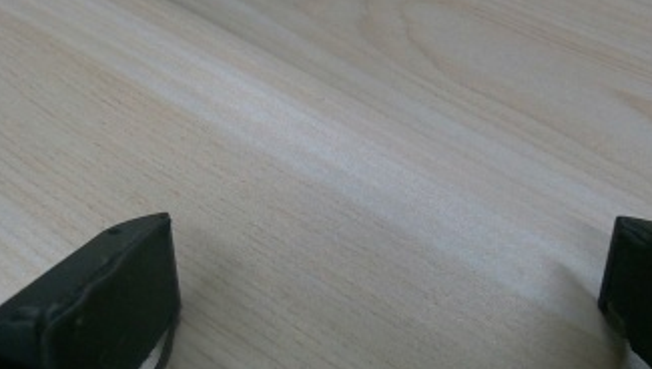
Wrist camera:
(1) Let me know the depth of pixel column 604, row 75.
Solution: The depth of pixel column 604, row 75 is 126 mm.
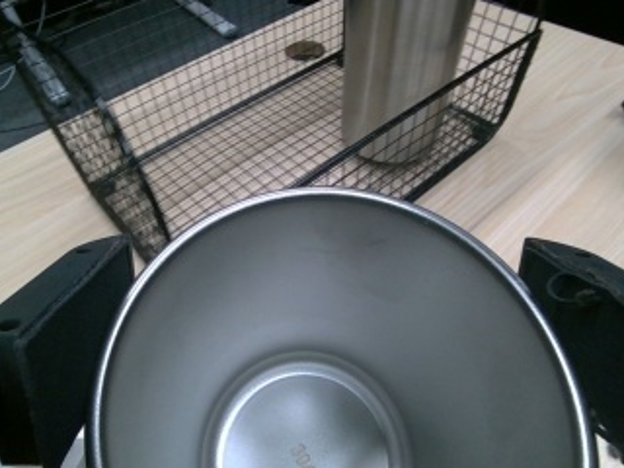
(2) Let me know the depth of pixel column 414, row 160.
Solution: The depth of pixel column 414, row 160 is 377 mm.
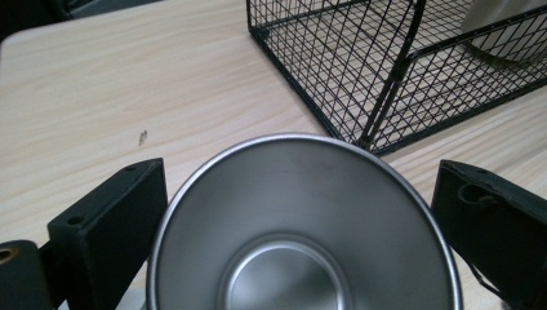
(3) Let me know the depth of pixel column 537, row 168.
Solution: The depth of pixel column 537, row 168 is 219 mm.
